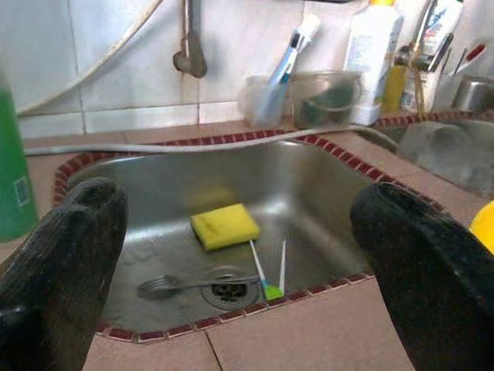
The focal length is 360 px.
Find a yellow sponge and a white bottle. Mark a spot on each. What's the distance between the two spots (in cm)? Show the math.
Yellow sponge: at (225, 227), depth ≈ 58.6 cm
White bottle: at (377, 25), depth ≈ 59.1 cm
Offset across the image ≈ 41.5 cm
Depth offset = 59.1 - 58.6 = 0.5 cm
Straight-line distance = sqrt(offset across the image^2 + depth offset^2) = sqrt(41.5^2 + 0.5^2) = 41.5 cm
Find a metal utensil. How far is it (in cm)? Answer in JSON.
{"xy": [163, 286], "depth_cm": 50.9}
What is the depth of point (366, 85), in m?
0.631
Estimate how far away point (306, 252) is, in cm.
58.0
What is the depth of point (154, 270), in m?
0.538
